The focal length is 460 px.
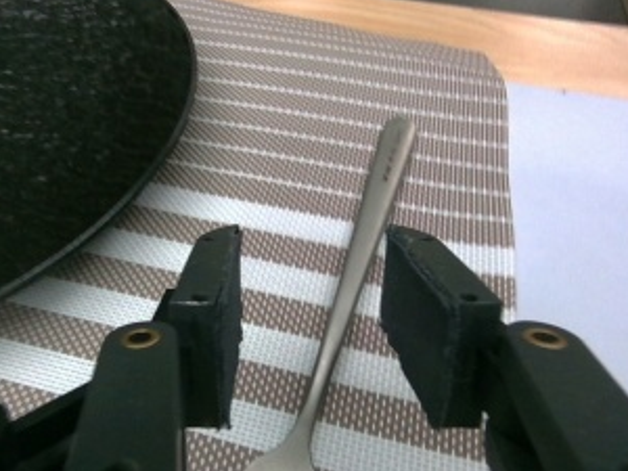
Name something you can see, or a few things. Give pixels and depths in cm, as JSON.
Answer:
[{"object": "silver fork", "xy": [365, 241], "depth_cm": 15.4}, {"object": "striped placemat", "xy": [302, 107], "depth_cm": 19.5}]

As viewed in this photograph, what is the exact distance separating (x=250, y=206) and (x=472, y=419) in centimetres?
10.7

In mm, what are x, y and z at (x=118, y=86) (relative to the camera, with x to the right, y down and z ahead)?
(-78, -60, 175)

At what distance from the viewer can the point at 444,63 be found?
22.0cm

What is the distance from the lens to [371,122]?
0.19 m

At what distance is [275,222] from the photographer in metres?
0.16

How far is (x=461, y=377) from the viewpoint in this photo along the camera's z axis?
76 millimetres

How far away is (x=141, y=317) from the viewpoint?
137 mm

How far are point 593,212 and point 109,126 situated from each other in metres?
0.18

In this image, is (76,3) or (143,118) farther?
(76,3)

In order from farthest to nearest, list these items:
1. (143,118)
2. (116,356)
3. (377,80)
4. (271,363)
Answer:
(377,80) → (143,118) → (271,363) → (116,356)

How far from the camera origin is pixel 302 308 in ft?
0.47

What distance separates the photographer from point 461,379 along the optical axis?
3.01 inches

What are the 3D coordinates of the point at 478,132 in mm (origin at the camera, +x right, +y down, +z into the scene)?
(67, -42, 192)

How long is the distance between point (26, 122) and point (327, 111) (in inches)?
4.81

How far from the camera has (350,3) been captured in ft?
0.91

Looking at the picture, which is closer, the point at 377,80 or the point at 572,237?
the point at 572,237

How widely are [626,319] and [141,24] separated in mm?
211
